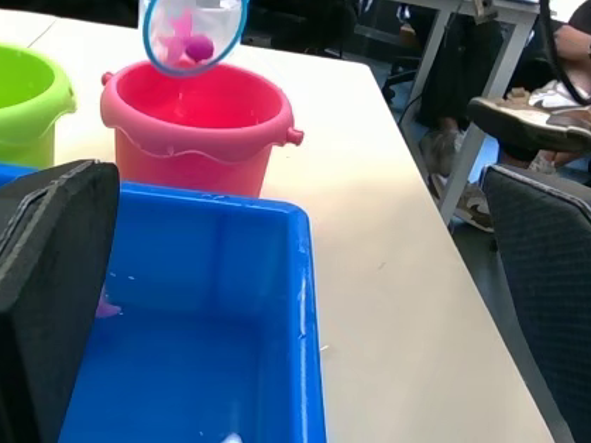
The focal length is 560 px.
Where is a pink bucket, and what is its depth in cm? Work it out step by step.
Pixel: (199, 131)
Edge pixels: (102, 113), (302, 138)
Span in the image = √((302 - 102)² + (138 - 113)²) = 202 px
Real span ≈ 11.6 cm
Distance = focal length · real span / span in the image = 560 · 11.6 / 202 = 32.2 cm
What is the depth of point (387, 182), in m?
0.463
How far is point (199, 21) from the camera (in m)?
0.348
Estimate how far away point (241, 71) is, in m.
0.369
